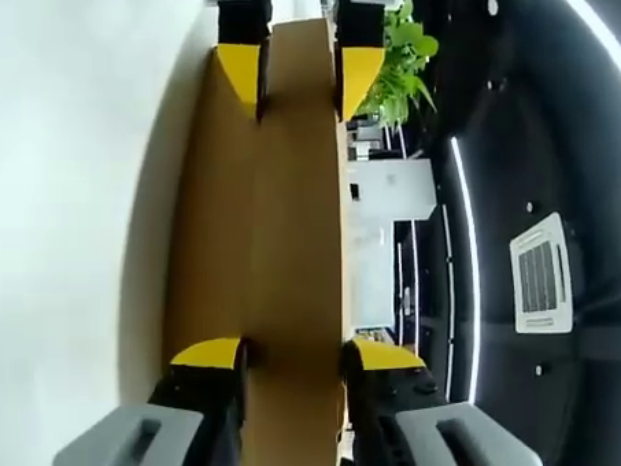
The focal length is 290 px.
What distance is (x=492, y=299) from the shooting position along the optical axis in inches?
122.17

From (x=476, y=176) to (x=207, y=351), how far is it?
171.39 inches

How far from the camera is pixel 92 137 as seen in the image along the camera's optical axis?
0.091 metres

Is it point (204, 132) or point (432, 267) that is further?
point (432, 267)

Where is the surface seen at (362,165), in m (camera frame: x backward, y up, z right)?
(-5.444, 1.301, 1.024)

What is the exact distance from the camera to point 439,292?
5443mm

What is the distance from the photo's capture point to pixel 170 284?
136 millimetres

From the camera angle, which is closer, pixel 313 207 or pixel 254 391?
pixel 254 391

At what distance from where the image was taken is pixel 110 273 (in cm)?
10.4

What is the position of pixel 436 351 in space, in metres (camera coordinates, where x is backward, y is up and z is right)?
(-4.961, -2.347, 2.497)

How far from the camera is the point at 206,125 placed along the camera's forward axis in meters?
0.166

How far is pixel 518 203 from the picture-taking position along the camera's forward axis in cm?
259.3

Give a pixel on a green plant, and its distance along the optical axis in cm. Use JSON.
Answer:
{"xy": [402, 62], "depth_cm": 58.7}

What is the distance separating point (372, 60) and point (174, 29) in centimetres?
12.7

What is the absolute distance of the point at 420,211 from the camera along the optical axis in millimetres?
5409

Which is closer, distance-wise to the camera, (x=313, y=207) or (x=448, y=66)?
(x=313, y=207)

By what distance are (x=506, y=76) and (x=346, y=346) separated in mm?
3606

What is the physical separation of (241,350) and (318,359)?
31 millimetres
